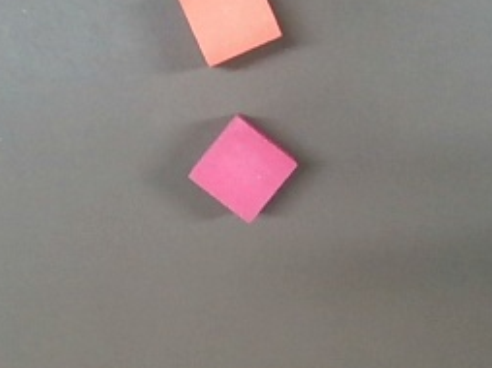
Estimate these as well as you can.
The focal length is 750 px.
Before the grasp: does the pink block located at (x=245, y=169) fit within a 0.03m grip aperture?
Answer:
nope
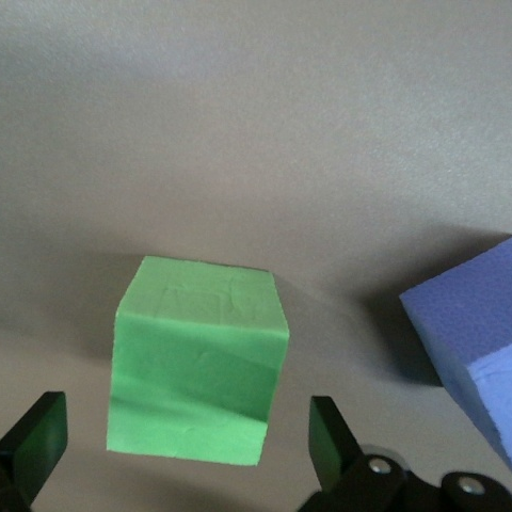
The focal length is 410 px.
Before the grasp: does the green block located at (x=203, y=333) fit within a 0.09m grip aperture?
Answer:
yep
